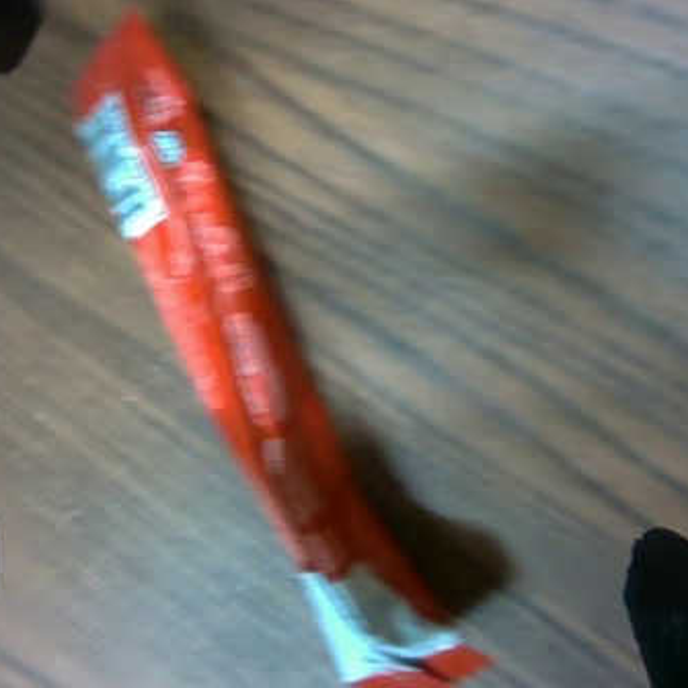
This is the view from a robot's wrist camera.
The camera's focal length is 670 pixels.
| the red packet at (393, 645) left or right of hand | right |
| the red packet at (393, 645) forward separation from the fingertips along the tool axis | 1.7cm |
